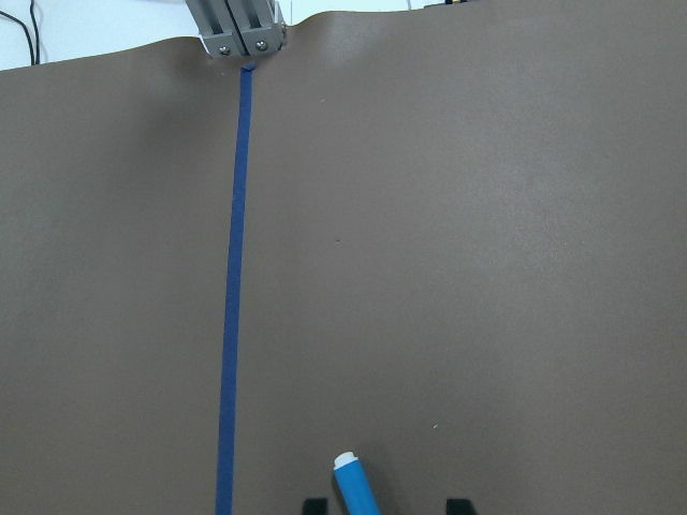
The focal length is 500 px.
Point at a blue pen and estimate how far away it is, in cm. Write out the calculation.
Pixel: (349, 472)
Opposite edges: (341, 491), (366, 482)
Span in the image = √((366 - 341)² + (491 - 482)²) = 27 px
Real span ≈ 1.4 cm
Distance = focal length · real span / span in the image = 500 · 1.4 / 27 = 25.9 cm
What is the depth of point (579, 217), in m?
0.327
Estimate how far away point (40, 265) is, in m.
0.374
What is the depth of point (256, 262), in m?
0.348
